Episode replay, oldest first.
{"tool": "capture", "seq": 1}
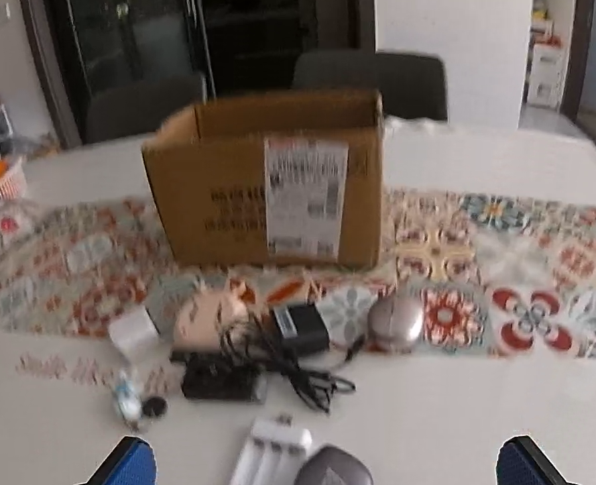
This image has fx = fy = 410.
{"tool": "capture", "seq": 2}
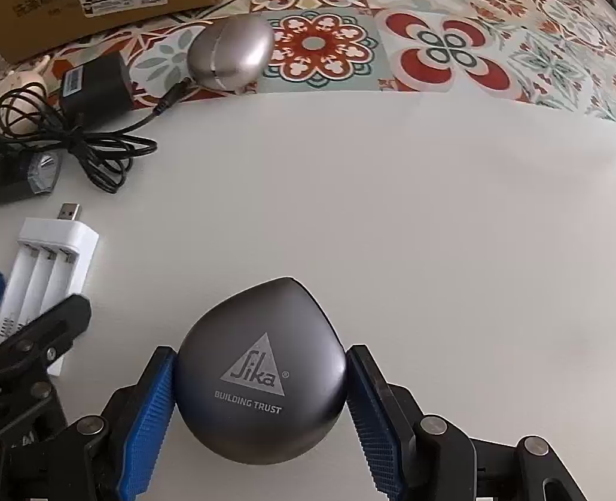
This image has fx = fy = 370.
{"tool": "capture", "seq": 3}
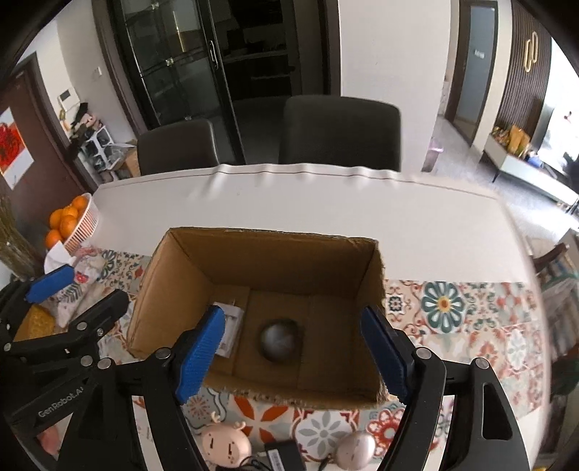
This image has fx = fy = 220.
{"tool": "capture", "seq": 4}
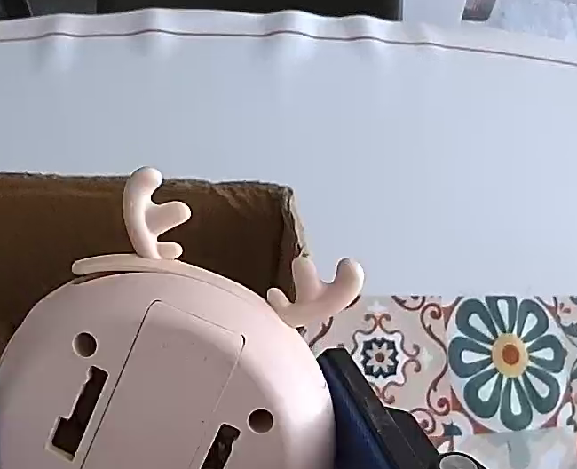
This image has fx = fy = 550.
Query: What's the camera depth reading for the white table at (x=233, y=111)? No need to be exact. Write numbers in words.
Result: Four hundred thirty-two millimetres
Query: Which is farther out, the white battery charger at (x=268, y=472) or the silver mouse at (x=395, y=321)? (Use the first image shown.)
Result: The silver mouse
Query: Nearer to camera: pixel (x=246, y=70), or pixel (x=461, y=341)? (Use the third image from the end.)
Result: Pixel (x=461, y=341)
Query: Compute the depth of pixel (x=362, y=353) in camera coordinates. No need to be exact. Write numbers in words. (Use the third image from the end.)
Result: One hundred nine millimetres
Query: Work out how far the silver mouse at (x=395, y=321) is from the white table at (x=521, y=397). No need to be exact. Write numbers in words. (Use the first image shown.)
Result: One hundred twenty-nine millimetres
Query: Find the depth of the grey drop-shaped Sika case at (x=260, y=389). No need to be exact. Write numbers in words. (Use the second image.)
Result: Ninety-six millimetres
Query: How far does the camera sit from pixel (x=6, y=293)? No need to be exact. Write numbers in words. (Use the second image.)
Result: One hundred forty-four millimetres
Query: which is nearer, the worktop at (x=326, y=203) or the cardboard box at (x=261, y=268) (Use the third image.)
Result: The cardboard box
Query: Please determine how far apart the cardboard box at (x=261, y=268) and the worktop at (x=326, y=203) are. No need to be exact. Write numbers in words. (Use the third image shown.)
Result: Two hundred thirty-three millimetres
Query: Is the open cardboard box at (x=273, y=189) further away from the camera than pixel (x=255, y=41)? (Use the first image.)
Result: No
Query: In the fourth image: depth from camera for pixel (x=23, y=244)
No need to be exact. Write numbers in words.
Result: Two hundred twenty-five millimetres
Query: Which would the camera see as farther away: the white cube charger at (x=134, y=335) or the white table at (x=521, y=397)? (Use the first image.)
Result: The white cube charger
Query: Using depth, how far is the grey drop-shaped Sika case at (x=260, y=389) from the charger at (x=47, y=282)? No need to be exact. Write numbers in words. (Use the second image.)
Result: One hundred thirty-one millimetres
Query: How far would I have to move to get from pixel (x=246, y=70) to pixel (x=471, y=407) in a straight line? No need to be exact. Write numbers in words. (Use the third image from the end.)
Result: One hundred ninety-four millimetres
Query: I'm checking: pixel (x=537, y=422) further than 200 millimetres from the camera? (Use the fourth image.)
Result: Yes
